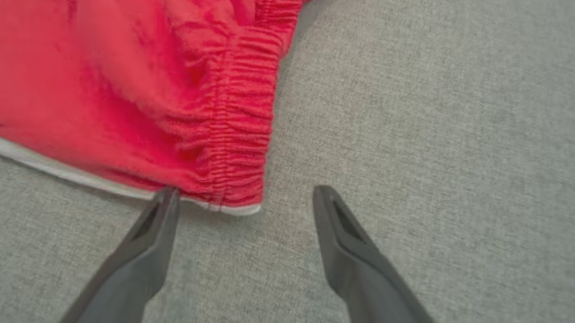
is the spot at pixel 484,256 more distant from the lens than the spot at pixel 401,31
no

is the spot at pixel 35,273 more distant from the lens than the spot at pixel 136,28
no

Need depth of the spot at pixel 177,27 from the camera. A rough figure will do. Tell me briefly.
Around 119 millimeters.

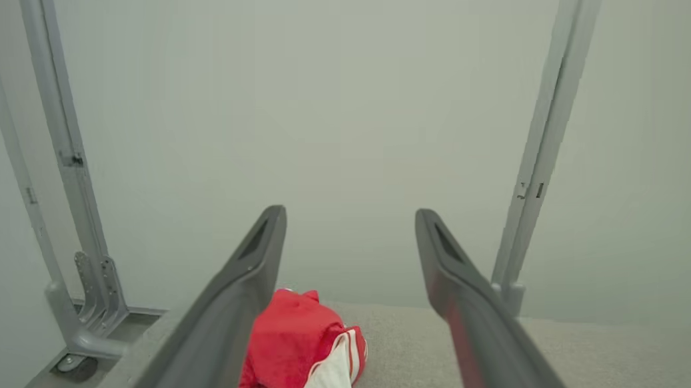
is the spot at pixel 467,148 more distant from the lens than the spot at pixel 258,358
yes

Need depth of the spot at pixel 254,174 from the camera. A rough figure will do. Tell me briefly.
Around 596 millimeters.

